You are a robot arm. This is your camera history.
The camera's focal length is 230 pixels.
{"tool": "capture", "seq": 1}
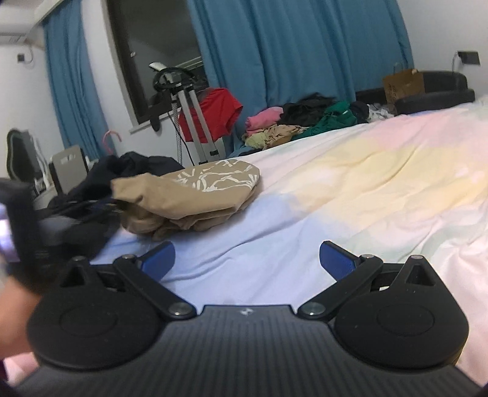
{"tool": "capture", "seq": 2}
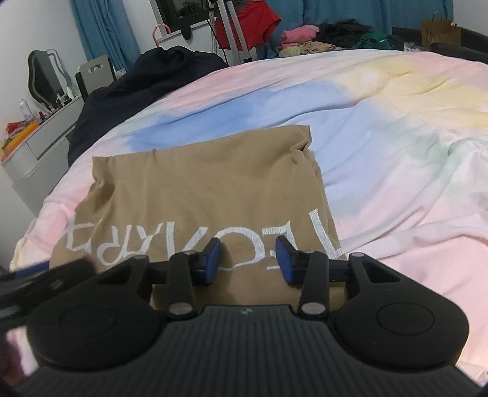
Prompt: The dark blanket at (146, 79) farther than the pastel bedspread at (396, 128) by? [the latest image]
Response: 24.8cm

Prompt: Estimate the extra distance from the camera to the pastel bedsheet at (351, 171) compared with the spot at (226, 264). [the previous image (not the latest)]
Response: 11.1cm

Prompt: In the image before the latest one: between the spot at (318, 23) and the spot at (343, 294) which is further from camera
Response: The spot at (318, 23)

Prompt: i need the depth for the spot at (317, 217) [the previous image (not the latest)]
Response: 30.7cm

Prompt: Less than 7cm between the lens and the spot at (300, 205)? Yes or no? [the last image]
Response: No

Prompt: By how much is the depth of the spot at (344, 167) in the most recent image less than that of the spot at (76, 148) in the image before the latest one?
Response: 93.4cm

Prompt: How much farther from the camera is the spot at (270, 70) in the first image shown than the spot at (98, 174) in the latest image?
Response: 116.2cm

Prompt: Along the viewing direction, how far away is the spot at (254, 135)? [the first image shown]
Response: 131.9cm

